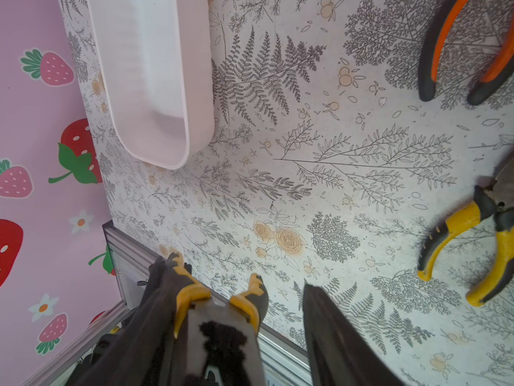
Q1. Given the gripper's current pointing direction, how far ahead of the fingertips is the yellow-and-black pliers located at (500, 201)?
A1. about 9.3 centimeters

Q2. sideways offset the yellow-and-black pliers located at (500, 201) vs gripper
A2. 20.1 centimeters to the right

